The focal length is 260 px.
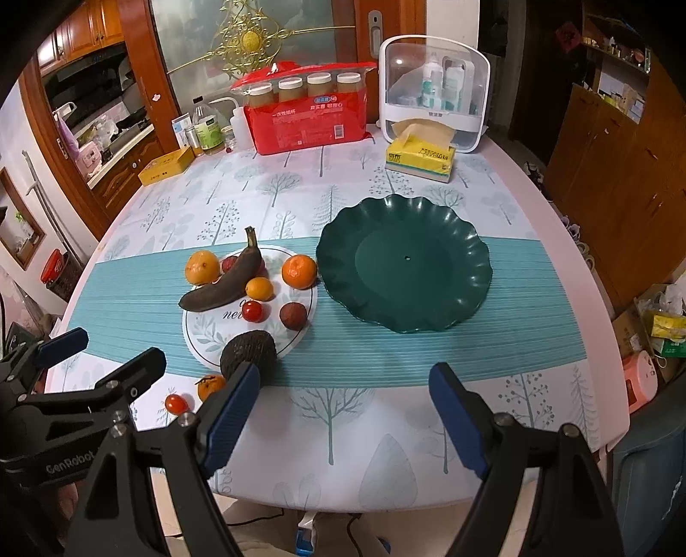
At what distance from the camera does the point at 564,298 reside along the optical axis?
302 mm

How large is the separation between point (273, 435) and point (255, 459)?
0.116 ft

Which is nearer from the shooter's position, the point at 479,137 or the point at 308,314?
the point at 308,314

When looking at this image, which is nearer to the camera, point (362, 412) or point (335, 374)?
point (362, 412)

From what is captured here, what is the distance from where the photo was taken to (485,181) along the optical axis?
1.545ft

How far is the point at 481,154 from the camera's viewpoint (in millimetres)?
541

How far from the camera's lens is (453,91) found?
449 millimetres

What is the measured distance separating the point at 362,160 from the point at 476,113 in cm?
30.7

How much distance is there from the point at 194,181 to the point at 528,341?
2.537ft

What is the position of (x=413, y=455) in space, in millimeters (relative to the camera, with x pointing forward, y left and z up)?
(223, -71, -163)

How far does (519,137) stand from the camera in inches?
84.94

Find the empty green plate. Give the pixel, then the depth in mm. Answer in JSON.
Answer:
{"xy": [402, 261], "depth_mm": 351}

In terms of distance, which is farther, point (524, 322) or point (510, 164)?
point (510, 164)

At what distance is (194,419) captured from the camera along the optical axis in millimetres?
74

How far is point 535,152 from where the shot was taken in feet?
6.37

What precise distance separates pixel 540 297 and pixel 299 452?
0.38 meters

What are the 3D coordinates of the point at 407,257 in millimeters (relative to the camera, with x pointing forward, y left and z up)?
(356, -88, 52)

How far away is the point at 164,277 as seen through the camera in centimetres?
37.8
